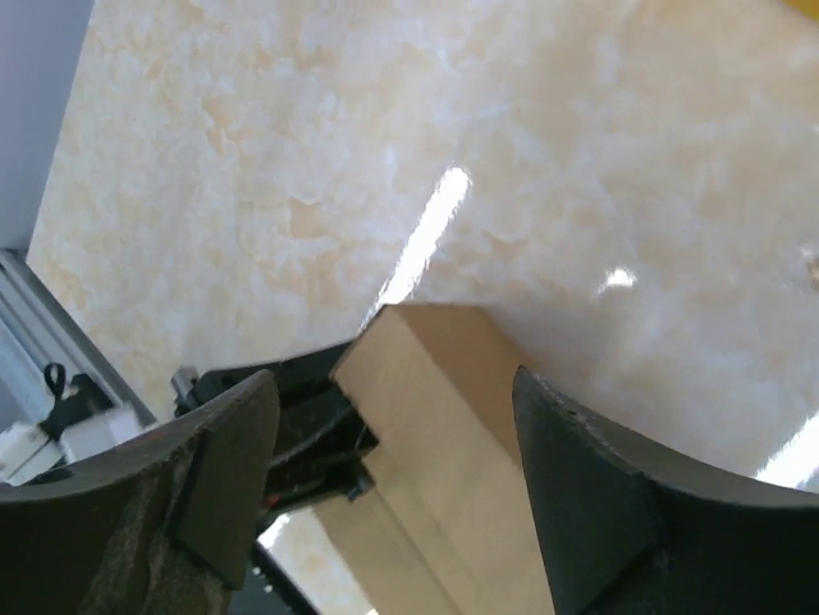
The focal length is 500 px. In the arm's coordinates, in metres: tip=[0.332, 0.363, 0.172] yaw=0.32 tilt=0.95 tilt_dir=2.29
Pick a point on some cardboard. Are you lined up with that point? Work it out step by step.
Cardboard: pixel (428, 374)
Where the gripper would land if lowered vertically: (530, 342)
Offset right in the picture: about -0.019 m
Offset up in the picture: about -0.009 m
Picture right, in the arm's axes = (cos(yaw), sin(yaw)) = (cos(0.32), sin(0.32)) = (0.949, 0.315)
Picture up, in the arm's axes = (-sin(yaw), cos(yaw)) = (-0.315, 0.949)
Move = offset right * picture right + offset up * picture up = -0.019 * (0.949, 0.315) + (-0.009) * (-0.315, 0.949) = (-0.015, -0.015) m
Target = tip + move = (0.332, 0.363) + (-0.015, -0.015) = (0.317, 0.348) m
Length of the move = sqrt((-0.015)^2 + (-0.015)^2) = 0.021 m
Lined up (within 0.02 m)? 0.021 >= 0.02, so no
